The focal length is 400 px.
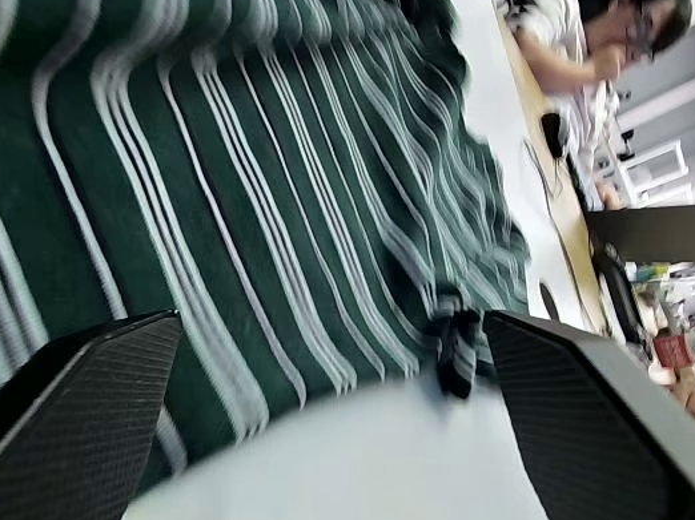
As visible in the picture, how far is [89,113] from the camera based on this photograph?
11.2 cm

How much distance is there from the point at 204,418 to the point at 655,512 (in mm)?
97

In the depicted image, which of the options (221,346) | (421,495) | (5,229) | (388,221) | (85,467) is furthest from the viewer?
(388,221)

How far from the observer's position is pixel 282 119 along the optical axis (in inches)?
6.97

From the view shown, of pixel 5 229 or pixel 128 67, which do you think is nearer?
pixel 5 229

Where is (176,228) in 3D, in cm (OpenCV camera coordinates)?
(-5.2, -0.9, 12.2)

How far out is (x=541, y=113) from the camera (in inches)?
31.67

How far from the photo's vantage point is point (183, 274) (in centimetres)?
11.9

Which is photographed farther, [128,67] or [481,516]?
[481,516]

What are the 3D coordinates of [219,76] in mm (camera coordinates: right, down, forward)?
(-47, -67, 155)

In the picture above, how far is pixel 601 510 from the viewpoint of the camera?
59mm

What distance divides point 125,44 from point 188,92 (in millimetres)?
24

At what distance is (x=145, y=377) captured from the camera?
0.266ft

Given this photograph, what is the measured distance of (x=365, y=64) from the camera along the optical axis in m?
0.25

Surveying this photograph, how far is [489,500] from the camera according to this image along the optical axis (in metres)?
0.20

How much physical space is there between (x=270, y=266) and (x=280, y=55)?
0.10 meters

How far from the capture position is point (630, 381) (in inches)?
2.40

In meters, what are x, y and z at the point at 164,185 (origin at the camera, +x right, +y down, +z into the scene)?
(-0.056, -0.022, 0.124)

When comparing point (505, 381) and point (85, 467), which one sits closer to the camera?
point (85, 467)

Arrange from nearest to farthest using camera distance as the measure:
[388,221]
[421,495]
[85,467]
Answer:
[85,467]
[421,495]
[388,221]

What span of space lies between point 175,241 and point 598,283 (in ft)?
2.37

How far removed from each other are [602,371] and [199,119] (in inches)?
5.37

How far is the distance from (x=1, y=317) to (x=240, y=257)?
66mm
